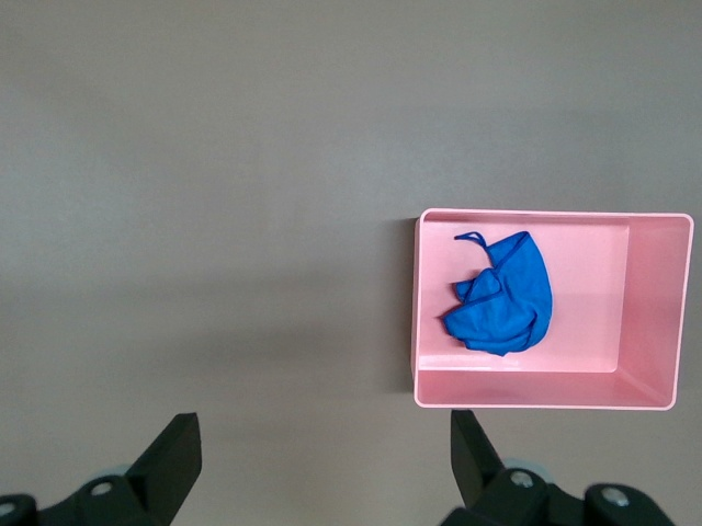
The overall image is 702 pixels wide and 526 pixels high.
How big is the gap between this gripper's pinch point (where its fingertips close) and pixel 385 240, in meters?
0.45

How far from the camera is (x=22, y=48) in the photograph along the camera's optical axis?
573mm

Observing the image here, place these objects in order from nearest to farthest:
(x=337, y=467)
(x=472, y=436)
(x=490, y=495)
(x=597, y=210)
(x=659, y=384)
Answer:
(x=490, y=495)
(x=472, y=436)
(x=659, y=384)
(x=597, y=210)
(x=337, y=467)

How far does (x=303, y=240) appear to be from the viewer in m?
0.60

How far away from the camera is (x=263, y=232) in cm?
59.9

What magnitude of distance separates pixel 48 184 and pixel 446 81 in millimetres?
574

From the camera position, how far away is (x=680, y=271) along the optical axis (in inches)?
20.08

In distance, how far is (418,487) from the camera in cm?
64.2

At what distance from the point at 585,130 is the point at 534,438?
1.487 ft

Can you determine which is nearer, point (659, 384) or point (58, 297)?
point (659, 384)

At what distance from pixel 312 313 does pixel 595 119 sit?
0.48 meters

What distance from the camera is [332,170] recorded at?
0.59 metres

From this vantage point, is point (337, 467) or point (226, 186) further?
point (337, 467)

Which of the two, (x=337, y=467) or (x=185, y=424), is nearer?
(x=185, y=424)

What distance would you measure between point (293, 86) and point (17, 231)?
1.460ft

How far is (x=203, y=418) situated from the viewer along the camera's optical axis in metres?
0.63

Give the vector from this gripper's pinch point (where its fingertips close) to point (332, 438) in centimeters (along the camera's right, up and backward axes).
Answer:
(-2.0, -20.1, -47.0)

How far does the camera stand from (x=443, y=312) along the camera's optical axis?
60.9 cm

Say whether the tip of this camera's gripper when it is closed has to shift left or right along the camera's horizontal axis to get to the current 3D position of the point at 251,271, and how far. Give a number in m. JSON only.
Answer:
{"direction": "left", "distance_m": 0.134}

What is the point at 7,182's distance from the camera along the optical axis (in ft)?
1.94

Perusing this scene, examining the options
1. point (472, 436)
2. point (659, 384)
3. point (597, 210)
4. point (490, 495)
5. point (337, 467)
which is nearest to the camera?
point (490, 495)

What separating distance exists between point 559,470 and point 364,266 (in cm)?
43.1

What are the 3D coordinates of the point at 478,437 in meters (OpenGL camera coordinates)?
(0.038, -0.052, -0.128)

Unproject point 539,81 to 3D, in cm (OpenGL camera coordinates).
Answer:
(25.4, 25.1, -57.7)

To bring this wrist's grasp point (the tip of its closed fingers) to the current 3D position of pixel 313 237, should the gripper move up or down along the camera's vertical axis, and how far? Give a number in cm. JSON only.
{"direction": "up", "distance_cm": 9.9}

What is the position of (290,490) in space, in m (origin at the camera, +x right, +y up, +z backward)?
(-0.097, -0.345, -0.643)
